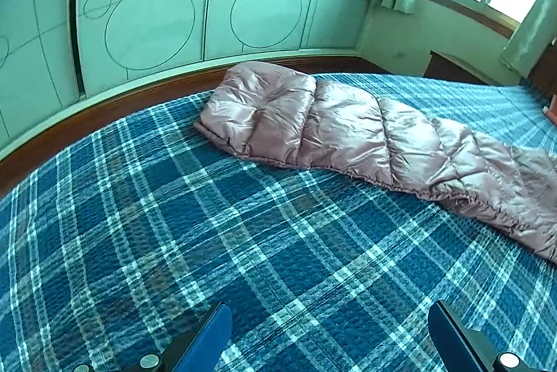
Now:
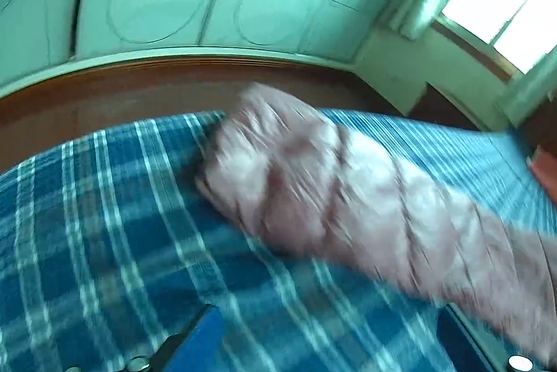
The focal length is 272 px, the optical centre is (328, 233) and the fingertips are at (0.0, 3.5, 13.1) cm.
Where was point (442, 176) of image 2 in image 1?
[437, 114]
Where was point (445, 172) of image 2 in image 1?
[441, 113]
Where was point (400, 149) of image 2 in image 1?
[387, 94]
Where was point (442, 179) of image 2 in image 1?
[436, 115]
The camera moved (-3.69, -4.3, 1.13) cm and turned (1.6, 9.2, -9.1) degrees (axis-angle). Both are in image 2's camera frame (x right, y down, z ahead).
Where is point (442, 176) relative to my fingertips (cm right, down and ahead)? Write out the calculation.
In image 1: (437, 114)
Lens distortion: too large to triangulate
Depth ≈ 30.9 cm
Right of the camera ≈ 14.1 cm
Down from the camera ≈ -6.9 cm
Offset = (right, down, depth) - fingertips = (14.1, -6.9, 30.9) - (0.0, 3.5, 13.1) = (14.1, -10.4, 17.8) cm
Between the fingers? no
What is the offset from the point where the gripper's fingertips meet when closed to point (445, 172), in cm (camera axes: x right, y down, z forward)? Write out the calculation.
In image 1: (441, 113)
Lens distortion: too large to triangulate
Depth ≈ 31.8 cm
Right of the camera ≈ 14.8 cm
Down from the camera ≈ -7.6 cm
Offset = (right, down, depth) - fingertips = (14.8, -7.6, 31.8) - (0.0, 3.5, 13.1) = (14.8, -11.1, 18.7) cm
Between the fingers? no
